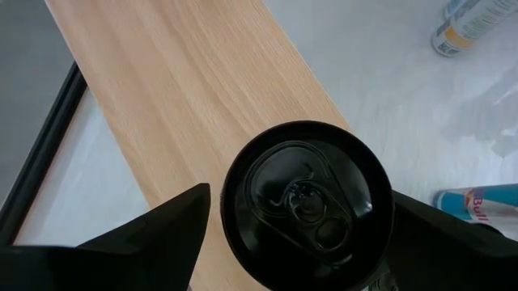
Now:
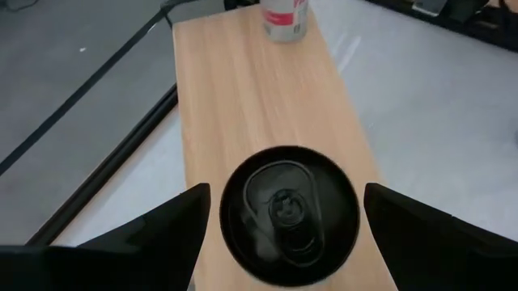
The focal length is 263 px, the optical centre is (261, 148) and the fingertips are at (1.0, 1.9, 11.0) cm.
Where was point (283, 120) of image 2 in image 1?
[227, 83]
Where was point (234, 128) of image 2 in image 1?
[174, 107]
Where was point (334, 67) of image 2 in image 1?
[264, 7]
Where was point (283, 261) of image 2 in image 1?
[318, 263]
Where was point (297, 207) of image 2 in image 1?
[319, 199]
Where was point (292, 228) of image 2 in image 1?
[318, 225]
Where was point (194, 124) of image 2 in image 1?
[121, 110]
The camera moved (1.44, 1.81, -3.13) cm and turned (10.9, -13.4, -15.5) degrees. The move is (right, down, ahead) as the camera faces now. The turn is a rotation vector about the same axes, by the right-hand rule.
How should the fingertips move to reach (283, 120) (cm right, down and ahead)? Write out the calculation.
Same point in image 1: (227, 83)
Lens distortion: small
With the camera's turn undone = (227, 83) rotated by (-10.9, 13.4, 15.5) degrees = (300, 136)
Shift in x = 300 − 283 = 17 px
Pixels from centre = 300 − 261 = 39 px
Depth = (focal length × move right − pixels from centre × move ahead) / shift = (263 × 1.44 − 39 × (-3.13)) / 17 = (378.72 − (-122.07)) / 17 = 500.79 / 17 = 29.5 cm
Right of the camera = (x − centre x) × depth / focal length = (283 − 261) × 29.5 / 263 = 2.5 cm
Down from the camera = (y − centre y) × depth / focal length = (120 − 148) × 29.5 / 263 = -3.1 cm
From the fingertips = (right, down, depth) − fingertips = (2.5, -3.1, 29.5) − (1.0, 1.9, 11.0) = (1.5, -5.0, 18.5) cm
Would closing now pinch that exact spot? no
